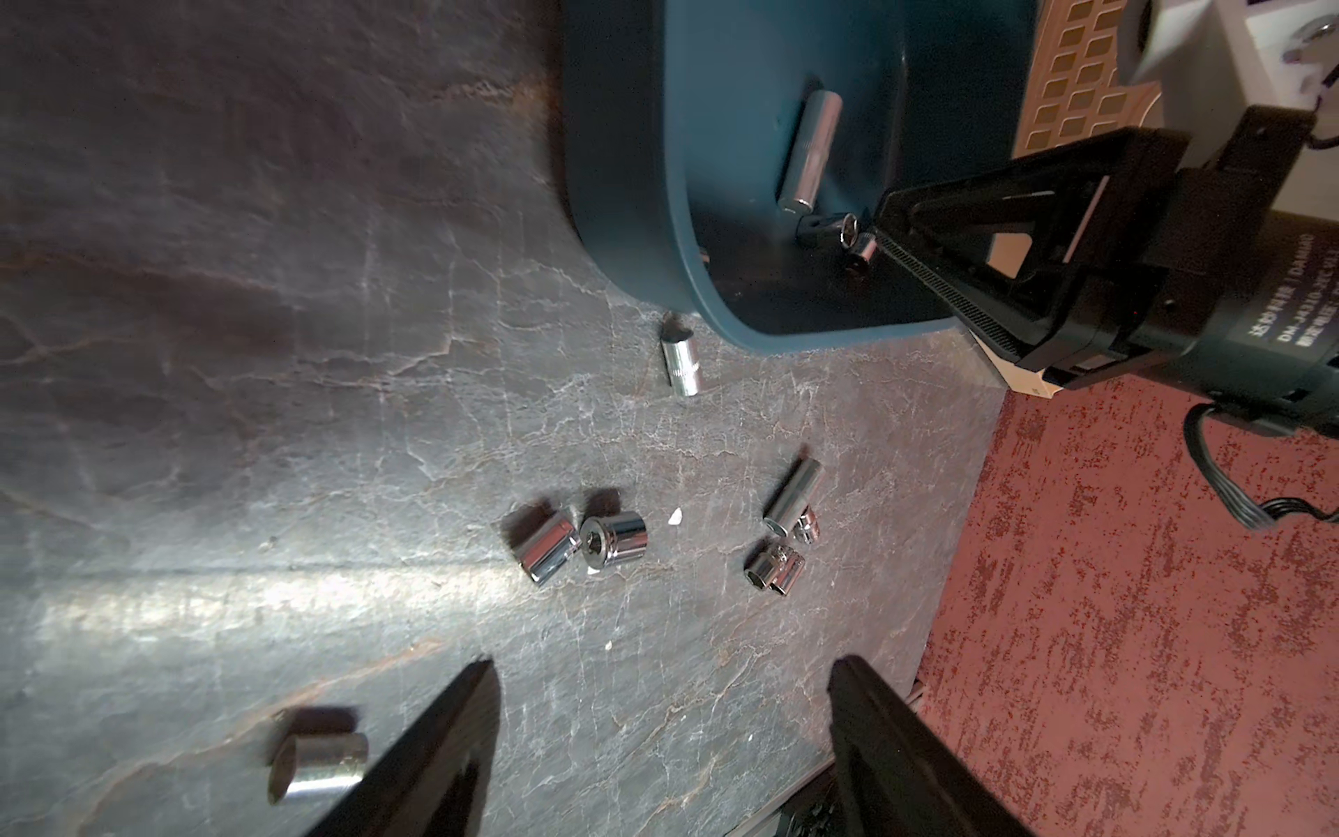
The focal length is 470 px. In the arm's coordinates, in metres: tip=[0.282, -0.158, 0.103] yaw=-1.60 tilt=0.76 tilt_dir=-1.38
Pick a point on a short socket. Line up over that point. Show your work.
Short socket: pixel (546, 550)
Spot straight below the gripper: (477, 508)
Gap right in the picture ≈ 0.017 m
Gap up in the picture ≈ -0.016 m
Picture right, in the arm's axes = (cos(yaw), sin(yaw)) = (cos(-1.60), sin(-1.60)) = (-0.029, -1.000)
Picture up, in the arm's axes = (-sin(yaw), cos(yaw)) = (1.000, -0.029)
Move = gap right · picture right + gap up · picture up = 0.017 · (-0.029, -1.000) + (-0.016) · (1.000, -0.029) = (-0.016, -0.017) m
New position = tip + move = (0.282, -0.158) + (-0.016, -0.017) = (0.266, -0.175) m
Distance to move = √((-0.016)² + (-0.017)²) = 0.023 m
Lined up to begin with (within 0.02 m)? 0.023 ≥ 0.02, so no
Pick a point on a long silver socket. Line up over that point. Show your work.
Long silver socket: pixel (811, 146)
Spot straight below the gripper: (477, 508)
Gap right in the picture ≈ 0.161 m
Gap up in the picture ≈ 0.119 m
Picture right, in the arm's axes = (cos(yaw), sin(yaw)) = (cos(-1.60), sin(-1.60)) = (-0.029, -1.000)
Picture up, in the arm's axes = (-sin(yaw), cos(yaw)) = (1.000, -0.029)
Move = gap right · picture right + gap up · picture up = 0.161 · (-0.029, -1.000) + 0.119 · (1.000, -0.029) = (0.114, -0.164) m
New position = tip + move = (0.282, -0.158) + (0.114, -0.164) = (0.396, -0.322) m
Distance to move = √(0.114² + (-0.164)²) = 0.200 m
Lined up to begin with (within 0.02 m)? 0.200 ≥ 0.02, so no
